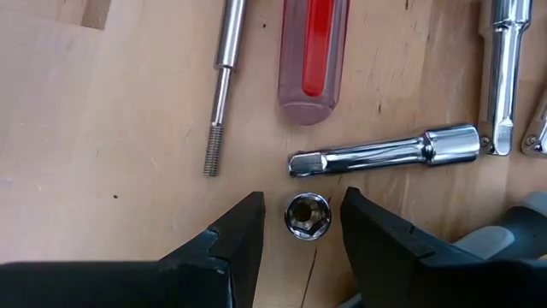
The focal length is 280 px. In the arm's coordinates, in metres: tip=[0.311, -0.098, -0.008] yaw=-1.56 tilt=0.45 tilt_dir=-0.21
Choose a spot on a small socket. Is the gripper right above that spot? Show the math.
Small socket: at (307, 216)
Going straight down, the gripper lands at: (301, 204)
Error right in the picture ≈ 0.000 m
Error up in the picture ≈ -0.004 m
Picture right, in the arm's axes = (cos(yaw), sin(yaw)) = (cos(-1.56), sin(-1.56)) = (0.011, -1.000)
Picture up, in the arm's axes = (-sin(yaw), cos(yaw)) = (1.000, 0.011)
Move = error right * picture right + error up * picture up = 0.000 * (0.011, -1.000) + (-0.004) * (1.000, 0.011) = (-0.004, 0.000) m
New position = tip + move = (0.311, -0.098) + (-0.004, 0.000) = (0.307, -0.098) m
Distance to move = sqrt((-0.004)^2 + 0.000^2) = 0.004 m
Lined up (within 0.02 m)? 0.004 < 0.02, so yes
